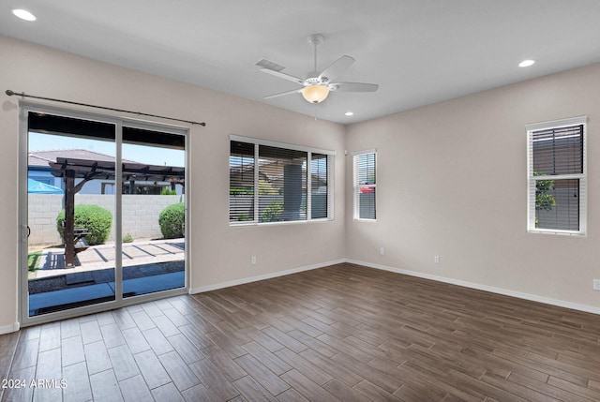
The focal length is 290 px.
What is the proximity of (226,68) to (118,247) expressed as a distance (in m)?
2.63

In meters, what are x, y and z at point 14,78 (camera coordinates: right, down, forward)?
(-2.91, -1.25, 2.98)

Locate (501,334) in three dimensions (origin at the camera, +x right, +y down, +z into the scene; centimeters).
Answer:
(202, 133, 294)

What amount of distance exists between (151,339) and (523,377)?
3.18 meters

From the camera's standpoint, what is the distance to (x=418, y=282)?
479 centimetres

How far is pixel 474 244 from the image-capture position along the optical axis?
4.45 meters

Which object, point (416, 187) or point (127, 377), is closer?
point (127, 377)

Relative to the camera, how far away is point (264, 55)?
3309mm

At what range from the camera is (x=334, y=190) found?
6.15 m

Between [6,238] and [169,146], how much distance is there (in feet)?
6.49

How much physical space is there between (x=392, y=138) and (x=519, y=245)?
2662 mm

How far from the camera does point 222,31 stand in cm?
283

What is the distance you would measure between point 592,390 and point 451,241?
278 cm

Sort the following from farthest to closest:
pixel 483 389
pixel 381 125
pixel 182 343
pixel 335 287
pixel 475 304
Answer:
1. pixel 381 125
2. pixel 335 287
3. pixel 475 304
4. pixel 182 343
5. pixel 483 389

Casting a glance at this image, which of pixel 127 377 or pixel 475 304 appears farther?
pixel 475 304

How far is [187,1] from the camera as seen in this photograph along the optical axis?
2404mm

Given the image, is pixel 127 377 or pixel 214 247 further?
pixel 214 247

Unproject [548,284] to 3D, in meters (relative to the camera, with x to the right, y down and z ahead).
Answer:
(3.22, 1.08, 3.79)

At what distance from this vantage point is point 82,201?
3457mm

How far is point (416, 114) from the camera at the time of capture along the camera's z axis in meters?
5.14

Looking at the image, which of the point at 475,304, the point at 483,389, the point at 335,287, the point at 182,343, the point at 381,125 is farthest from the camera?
the point at 381,125

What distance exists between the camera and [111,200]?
3.65 meters

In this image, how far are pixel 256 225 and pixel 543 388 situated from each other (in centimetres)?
384
